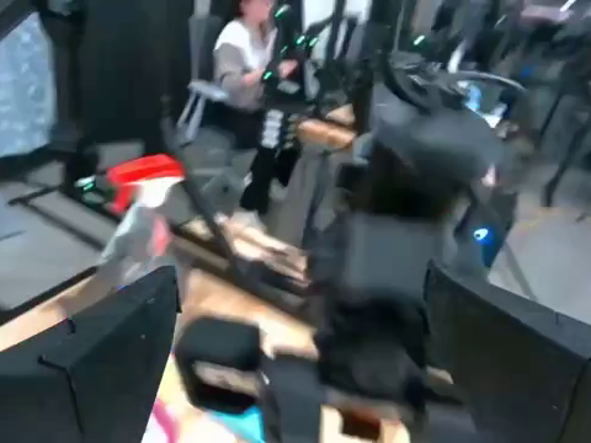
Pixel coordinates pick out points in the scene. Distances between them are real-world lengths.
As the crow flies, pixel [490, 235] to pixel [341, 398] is 2.175 meters.
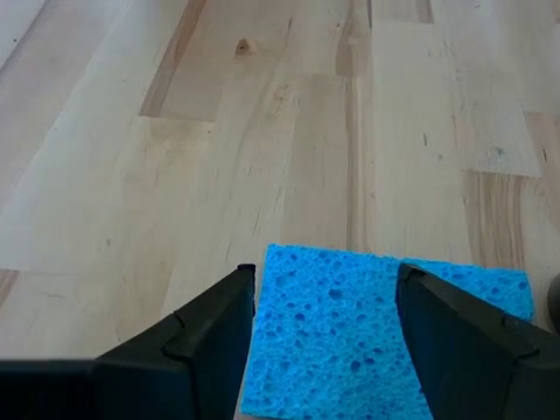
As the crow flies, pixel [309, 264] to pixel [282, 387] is 0.046 meters.
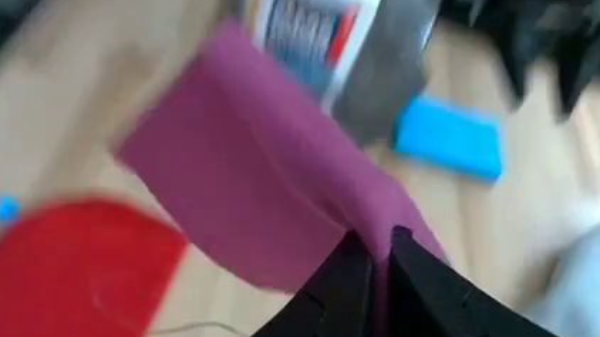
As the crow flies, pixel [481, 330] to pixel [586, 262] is 0.363 meters.
